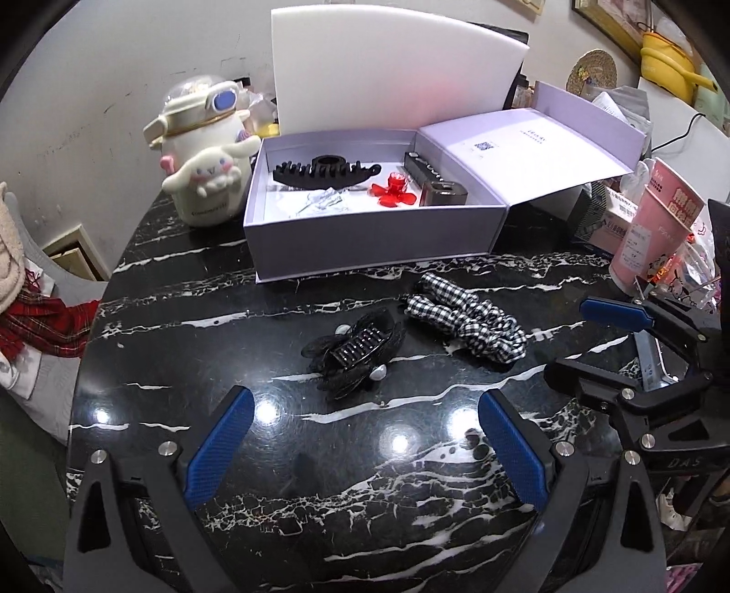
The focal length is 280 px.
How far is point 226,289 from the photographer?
21.7 centimetres

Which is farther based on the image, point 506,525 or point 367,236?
point 367,236

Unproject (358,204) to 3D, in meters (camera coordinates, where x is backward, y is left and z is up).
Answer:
(-0.296, 0.005, 0.116)

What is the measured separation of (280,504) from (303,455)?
3.4 cm

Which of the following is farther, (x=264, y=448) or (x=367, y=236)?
(x=367, y=236)

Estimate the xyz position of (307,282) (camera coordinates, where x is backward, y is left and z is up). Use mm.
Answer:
(-225, 46, 21)

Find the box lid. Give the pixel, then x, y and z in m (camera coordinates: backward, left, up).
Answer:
[525, 149], at (-0.250, -0.190, 0.187)

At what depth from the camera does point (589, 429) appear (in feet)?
0.488

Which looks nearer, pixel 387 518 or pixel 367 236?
pixel 387 518

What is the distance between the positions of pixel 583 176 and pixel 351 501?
0.354m

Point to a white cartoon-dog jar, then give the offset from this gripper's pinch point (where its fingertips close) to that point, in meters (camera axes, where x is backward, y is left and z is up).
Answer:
[204, 168], offset (-0.065, 0.140, 0.159)

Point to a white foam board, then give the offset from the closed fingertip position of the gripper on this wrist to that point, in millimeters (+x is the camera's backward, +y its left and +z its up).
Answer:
(388,69), offset (-115, -30, 323)

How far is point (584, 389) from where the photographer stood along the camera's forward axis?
96 millimetres

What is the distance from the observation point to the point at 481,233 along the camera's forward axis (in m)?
0.236

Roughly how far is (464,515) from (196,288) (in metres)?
0.264

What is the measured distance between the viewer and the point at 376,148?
0.355 meters

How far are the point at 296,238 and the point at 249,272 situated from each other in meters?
0.064

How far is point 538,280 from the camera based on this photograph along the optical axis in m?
0.243

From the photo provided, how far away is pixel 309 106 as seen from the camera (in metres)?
0.279

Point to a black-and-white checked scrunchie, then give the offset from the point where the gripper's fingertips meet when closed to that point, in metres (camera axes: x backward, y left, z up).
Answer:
(465, 321), offset (-0.049, -0.069, 0.026)

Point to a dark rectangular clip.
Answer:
(435,179)

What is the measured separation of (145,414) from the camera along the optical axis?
0.471 feet

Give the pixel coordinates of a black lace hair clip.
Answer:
(355, 353)
